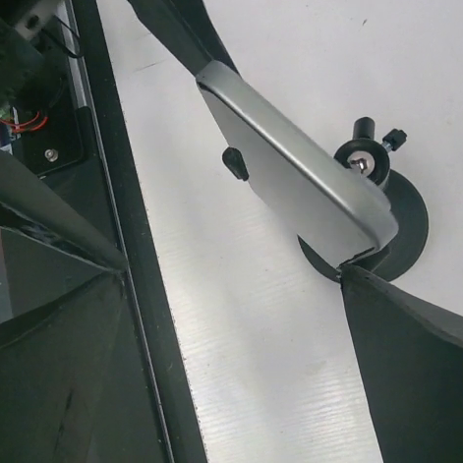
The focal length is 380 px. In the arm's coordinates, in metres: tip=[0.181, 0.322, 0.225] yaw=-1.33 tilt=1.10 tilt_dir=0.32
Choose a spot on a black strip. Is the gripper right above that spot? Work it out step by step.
Black strip: at (178, 408)
Going straight down, the gripper lands at: (272, 297)
Error right in the picture ≈ -0.088 m
Error up in the picture ≈ -0.100 m
Picture right, in the arm's axes = (cos(yaw), sin(yaw)) = (cos(-1.33), sin(-1.33)) = (0.238, -0.971)
Picture up, in the arm's axes = (-sin(yaw), cos(yaw)) = (0.971, 0.238)
Move = error right · picture right + error up · picture up = -0.088 · (0.238, -0.971) + (-0.100) · (0.971, 0.238) = (-0.118, 0.062) m
Target = tip + move = (0.181, 0.322) + (-0.118, 0.062) = (0.063, 0.384) m
Distance to move = √((-0.118)² + 0.062²) = 0.133 m
Lined up (within 0.02 m)? 0.133 ≥ 0.02, so no
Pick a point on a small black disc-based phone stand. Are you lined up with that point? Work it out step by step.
Small black disc-based phone stand: at (409, 244)
Going straight down, the gripper lands at: (272, 297)
Error right in the picture ≈ 0.121 m
Error up in the picture ≈ 0.043 m
Picture right, in the arm's axes = (cos(yaw), sin(yaw)) = (cos(-1.33), sin(-1.33)) = (0.238, -0.971)
Picture up, in the arm's axes = (-sin(yaw), cos(yaw)) = (0.971, 0.238)
Move = error right · picture right + error up · picture up = 0.121 · (0.238, -0.971) + 0.043 · (0.971, 0.238) = (0.071, -0.107) m
Target = tip + move = (0.181, 0.322) + (0.071, -0.107) = (0.252, 0.215) m
Distance to move = √(0.071² + (-0.107)²) = 0.128 m
Lined up (within 0.02 m)? 0.128 ≥ 0.02, so no
